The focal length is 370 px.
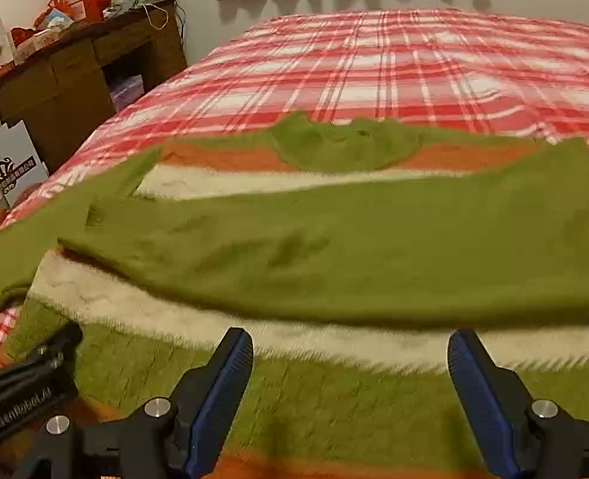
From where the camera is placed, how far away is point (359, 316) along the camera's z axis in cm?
16.9

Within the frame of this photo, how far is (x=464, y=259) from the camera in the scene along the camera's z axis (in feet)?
0.583

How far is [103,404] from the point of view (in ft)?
0.516

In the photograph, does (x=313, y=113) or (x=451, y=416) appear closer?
(x=451, y=416)

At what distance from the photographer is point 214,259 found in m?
0.214

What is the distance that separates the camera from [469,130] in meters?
0.304

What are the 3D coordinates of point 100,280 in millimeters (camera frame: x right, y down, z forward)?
(-133, 28, 223)

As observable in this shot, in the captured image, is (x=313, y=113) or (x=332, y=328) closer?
(x=332, y=328)

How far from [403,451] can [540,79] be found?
20.31 inches

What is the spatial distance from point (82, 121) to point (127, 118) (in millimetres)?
1150

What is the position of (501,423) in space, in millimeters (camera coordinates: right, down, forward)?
(45, 42, 66)

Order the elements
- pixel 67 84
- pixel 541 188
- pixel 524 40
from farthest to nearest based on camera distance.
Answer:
pixel 67 84 → pixel 524 40 → pixel 541 188

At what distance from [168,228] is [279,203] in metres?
0.081

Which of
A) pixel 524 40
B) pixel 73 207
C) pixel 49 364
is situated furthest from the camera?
pixel 524 40

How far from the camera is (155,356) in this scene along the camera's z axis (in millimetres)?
176

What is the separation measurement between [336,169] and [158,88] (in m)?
0.528

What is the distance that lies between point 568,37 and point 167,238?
103.1 cm

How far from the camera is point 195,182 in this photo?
0.295m

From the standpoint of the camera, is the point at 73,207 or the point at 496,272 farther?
the point at 73,207

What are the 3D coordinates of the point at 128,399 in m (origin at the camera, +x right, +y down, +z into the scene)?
(-0.085, 0.079, 0.158)

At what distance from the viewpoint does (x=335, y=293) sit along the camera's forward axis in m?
0.182

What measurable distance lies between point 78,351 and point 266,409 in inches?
4.85

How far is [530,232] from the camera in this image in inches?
6.92
